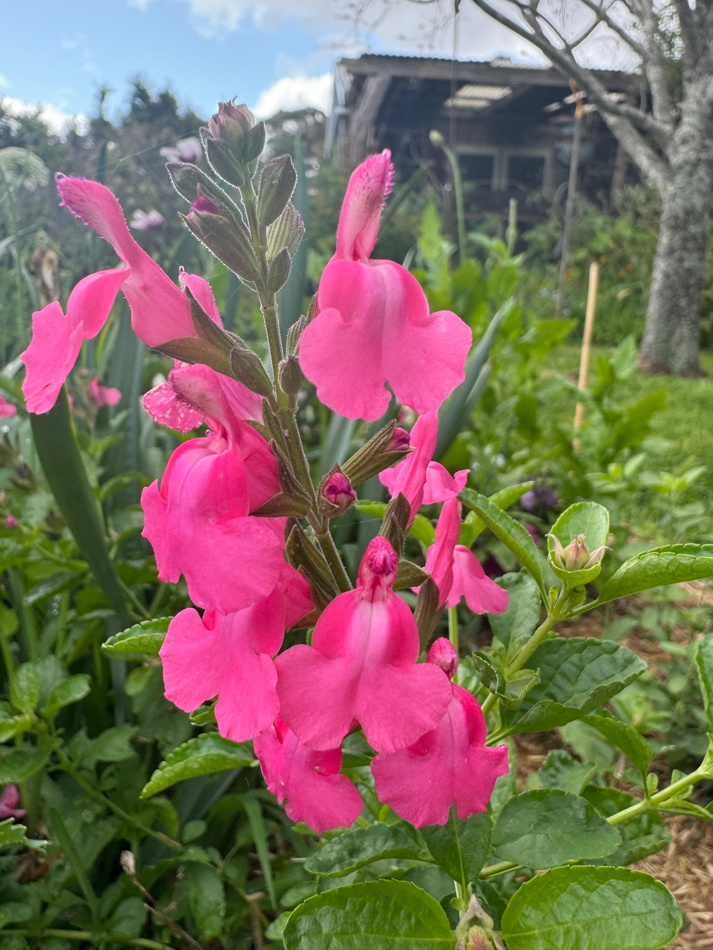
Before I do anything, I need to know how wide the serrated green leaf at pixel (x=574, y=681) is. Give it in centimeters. 1.2 centimeters
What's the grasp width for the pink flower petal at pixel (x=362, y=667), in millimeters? 21 millimeters
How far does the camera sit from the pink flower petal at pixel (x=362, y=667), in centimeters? 11.7 centimeters
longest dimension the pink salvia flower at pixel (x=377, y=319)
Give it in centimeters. 3.0 centimeters
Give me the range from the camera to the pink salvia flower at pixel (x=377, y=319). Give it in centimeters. 11.5 centimeters
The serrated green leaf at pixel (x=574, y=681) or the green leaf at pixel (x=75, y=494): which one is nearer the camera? the serrated green leaf
